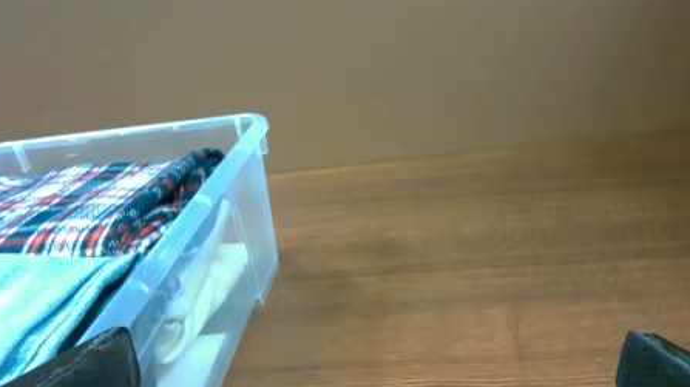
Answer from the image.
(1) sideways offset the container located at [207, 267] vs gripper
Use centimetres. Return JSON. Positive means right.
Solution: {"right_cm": -11.3}
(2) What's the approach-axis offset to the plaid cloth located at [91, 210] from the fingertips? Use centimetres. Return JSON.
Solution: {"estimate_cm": 20.6}
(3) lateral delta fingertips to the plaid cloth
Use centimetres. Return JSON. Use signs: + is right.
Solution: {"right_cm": -19.3}
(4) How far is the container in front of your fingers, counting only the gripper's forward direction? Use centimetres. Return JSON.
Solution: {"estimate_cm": 18.0}
